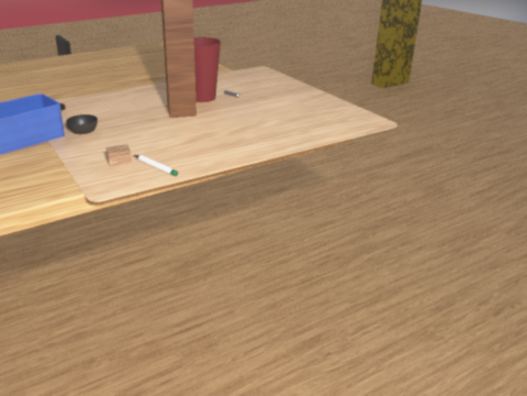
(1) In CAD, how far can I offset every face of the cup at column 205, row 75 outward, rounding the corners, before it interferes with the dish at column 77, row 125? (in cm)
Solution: 19.9
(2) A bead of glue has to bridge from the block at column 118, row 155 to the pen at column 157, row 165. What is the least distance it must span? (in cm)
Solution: 0.5
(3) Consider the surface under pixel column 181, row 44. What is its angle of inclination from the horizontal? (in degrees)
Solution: 90
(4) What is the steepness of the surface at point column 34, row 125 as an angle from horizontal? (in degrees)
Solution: 90
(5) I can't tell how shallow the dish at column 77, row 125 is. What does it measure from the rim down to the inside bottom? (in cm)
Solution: 1.6
